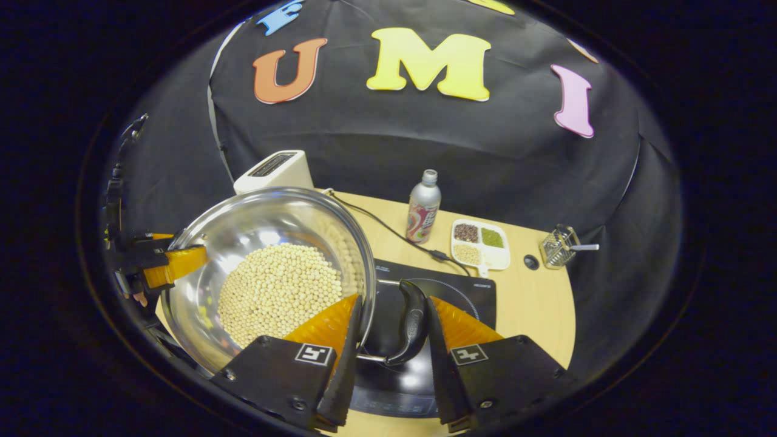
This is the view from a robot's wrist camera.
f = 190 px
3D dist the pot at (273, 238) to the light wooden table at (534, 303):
21 inches
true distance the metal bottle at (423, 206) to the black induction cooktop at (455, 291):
8 inches
